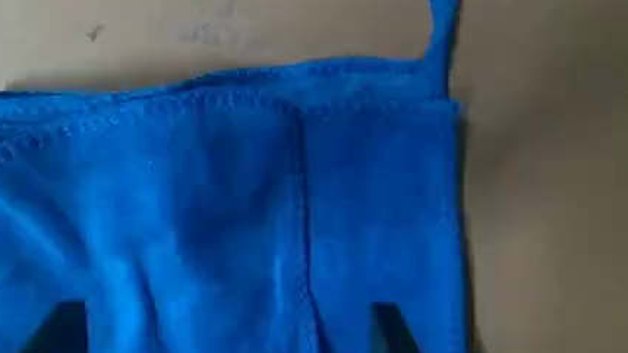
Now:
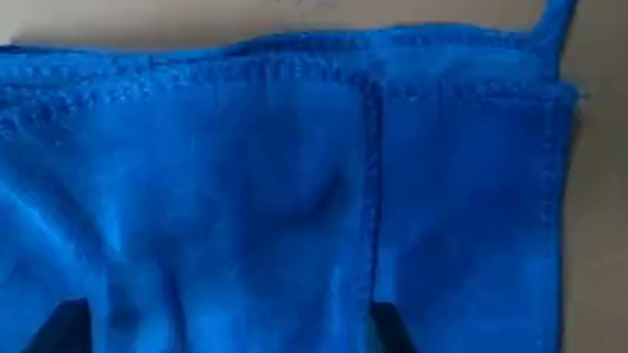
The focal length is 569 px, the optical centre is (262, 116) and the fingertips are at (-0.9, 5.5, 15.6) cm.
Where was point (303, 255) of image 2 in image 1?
[247, 248]
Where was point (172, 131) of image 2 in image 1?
[133, 152]
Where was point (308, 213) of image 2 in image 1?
[248, 214]
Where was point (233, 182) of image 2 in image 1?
[187, 192]
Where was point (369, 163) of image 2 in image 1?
[295, 171]
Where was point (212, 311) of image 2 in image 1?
[176, 298]
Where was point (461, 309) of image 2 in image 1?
[382, 288]
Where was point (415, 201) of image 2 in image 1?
[336, 200]
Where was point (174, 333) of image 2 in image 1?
[147, 319]
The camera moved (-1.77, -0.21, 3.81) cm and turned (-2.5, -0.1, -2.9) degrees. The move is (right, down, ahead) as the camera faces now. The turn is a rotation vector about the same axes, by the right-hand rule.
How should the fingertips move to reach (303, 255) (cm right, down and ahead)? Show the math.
Match in image 1: (247, 248)
Lens distortion: small
Without the rotation = (247, 248) rotated by (2.5, 0.1, 2.9) degrees = (242, 221)
Disparity in x = 242 - 303 = -61 px
Pixels from centre = 242 - 262 = -20 px
Depth = (focal length * move right - pixels from centre * move ahead) / disparity = (569 * (-1.77) - (-20) * 3.81) / (-61) = (-1007.13 - (-76.2)) / (-61) = -930.93 / (-61) = 15.3 cm
Right of the camera = (x - centre x) * depth / focal length = (303 - 262) * 15.3 / 569 = 1.1 cm
Down from the camera = (y - centre y) * depth / focal length = (255 - 116) * 15.3 / 569 = 3.7 cm
Offset = (right, down, depth) - fingertips = (1.1, 3.7, 15.3) - (-0.9, 5.5, 15.6) = (2.0, -1.8, -0.3) cm
Between the fingers? maybe
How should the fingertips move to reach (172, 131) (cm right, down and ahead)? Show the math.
Match in image 1: (133, 152)
Lens distortion: small
Without the rotation = (133, 152) rotated by (2.5, 0.1, 2.9) degrees = (133, 121)
Disparity in x = 133 - 172 = -39 px
Pixels from centre = 133 - 262 = -129 px
Depth = (focal length * move right - pixels from centre * move ahead) / disparity = (569 * (-1.77) - (-129) * 3.81) / (-39) = (-1007.13 - (-491.49)) / (-39) = -515.64 / (-39) = 13.2 cm
Right of the camera = (x - centre x) * depth / focal length = (172 - 262) * 13.2 / 569 = -2.1 cm
Down from the camera = (y - centre y) * depth / focal length = (131 - 116) * 13.2 / 569 = 0.3 cm
Offset = (right, down, depth) - fingertips = (-2.1, 0.3, 13.2) - (-0.9, 5.5, 15.6) = (-1.2, -5.2, -2.4) cm
Between the fingers? no
